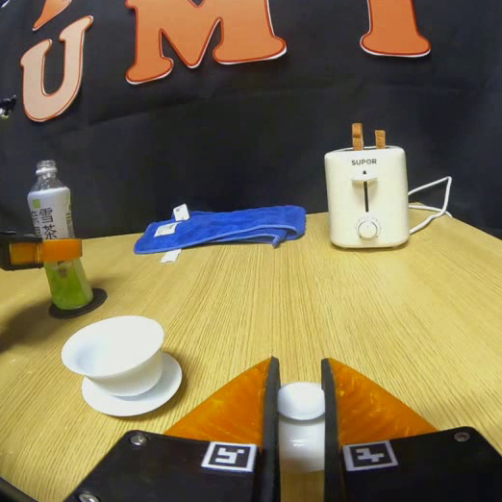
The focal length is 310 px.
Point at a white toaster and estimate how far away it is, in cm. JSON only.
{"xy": [367, 177], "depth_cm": 42.3}
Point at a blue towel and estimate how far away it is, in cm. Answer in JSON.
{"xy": [265, 225], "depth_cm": 59.5}
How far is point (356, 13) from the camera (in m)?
0.521
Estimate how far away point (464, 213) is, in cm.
66.2
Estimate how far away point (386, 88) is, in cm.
59.6
